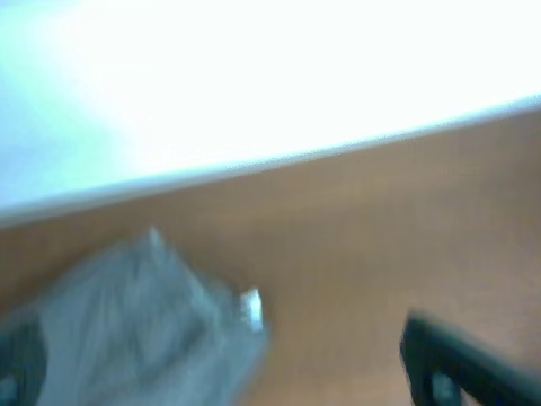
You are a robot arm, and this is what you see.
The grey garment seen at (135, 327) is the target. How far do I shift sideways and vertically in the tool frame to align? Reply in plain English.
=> Go 0.112 meters left and 0.263 meters down.
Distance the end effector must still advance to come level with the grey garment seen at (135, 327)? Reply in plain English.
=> 0.266 meters ahead.
